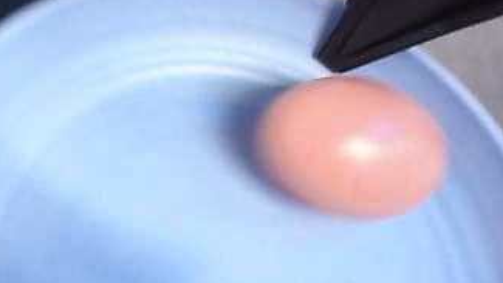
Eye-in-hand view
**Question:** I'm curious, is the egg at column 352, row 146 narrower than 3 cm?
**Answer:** no

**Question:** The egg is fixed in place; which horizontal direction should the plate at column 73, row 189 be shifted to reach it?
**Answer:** right

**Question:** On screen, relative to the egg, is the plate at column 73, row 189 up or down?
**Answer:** down

